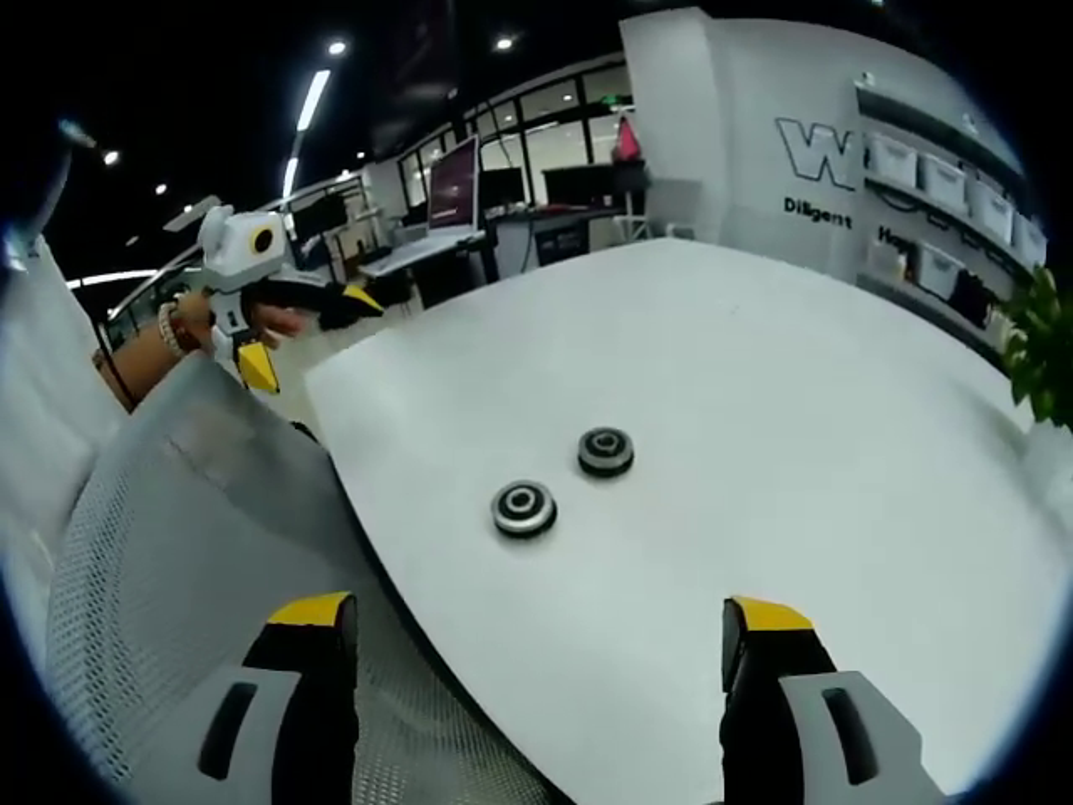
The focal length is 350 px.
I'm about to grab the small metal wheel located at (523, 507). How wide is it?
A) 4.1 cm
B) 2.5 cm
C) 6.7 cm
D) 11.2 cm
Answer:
A) 4.1 cm
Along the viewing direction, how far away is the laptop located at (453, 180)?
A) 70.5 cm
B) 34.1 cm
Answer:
A) 70.5 cm
